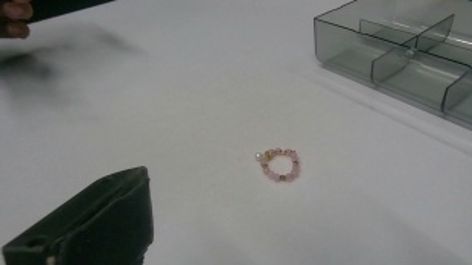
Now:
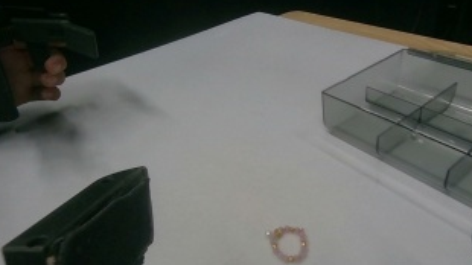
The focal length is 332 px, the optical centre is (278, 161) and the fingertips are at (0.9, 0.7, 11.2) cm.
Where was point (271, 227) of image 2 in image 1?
[262, 150]
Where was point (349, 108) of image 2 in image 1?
[343, 36]
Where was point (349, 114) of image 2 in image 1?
[343, 47]
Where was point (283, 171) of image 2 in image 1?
[274, 101]
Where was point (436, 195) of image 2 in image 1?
[432, 119]
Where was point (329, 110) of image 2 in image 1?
[321, 41]
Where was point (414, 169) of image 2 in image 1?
[411, 95]
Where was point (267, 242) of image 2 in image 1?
[257, 164]
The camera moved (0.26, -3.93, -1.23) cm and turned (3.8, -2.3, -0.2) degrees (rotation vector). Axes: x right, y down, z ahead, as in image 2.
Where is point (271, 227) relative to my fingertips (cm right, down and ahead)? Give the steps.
Match in image 1: (262, 150)
Lens distortion: small
Corrected for the turn = (262, 150) rotated by (-3.8, 2.3, 0.2) degrees = (275, 172)
Parallax in y = 172 - 227 = -55 px
Pixels from centre = 172 - 161 = 11 px
Depth = (focal length · move down - pixels from centre · move ahead) / parallax = (332 · (-3.93) - 11 · (-1.23)) / (-55) = (-1304.76 - (-13.53)) / (-55) = -1291.23 / (-55) = 23.5 cm
Right of the camera = (x - centre x) · depth / focal length = (271 - 278) · 23.5 / 332 = -0.5 cm
Down from the camera = (y - centre y) · depth / focal length = (227 - 161) · 23.5 / 332 = 4.7 cm
From the fingertips = (right, down, depth) - fingertips = (-0.5, 4.7, 23.5) - (0.9, 0.7, 11.2) = (-1.4, 4.0, 12.3) cm
Between the fingers? no
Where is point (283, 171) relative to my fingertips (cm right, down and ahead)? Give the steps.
Match in image 1: (274, 101)
Lens distortion: small
Corrected for the turn = (274, 101) rotated by (-3.8, 2.3, 0.2) degrees = (287, 123)
Parallax in y = 123 - 171 = -48 px
Pixels from centre = 123 - 161 = -38 px
Depth = (focal length · move down - pixels from centre · move ahead) / parallax = (332 · (-3.93) - (-38) · (-1.23)) / (-48) = (-1304.76 - 46.74) / (-48) = -1351.5 / (-48) = 28.2 cm
Right of the camera = (x - centre x) · depth / focal length = (283 - 278) · 28.2 / 332 = 0.4 cm
Down from the camera = (y - centre y) · depth / focal length = (171 - 161) · 28.2 / 332 = 0.8 cm
From the fingertips = (right, down, depth) - fingertips = (0.4, 0.8, 28.2) - (0.9, 0.7, 11.2) = (-0.5, 0.1, 17.0) cm
Between the fingers? no
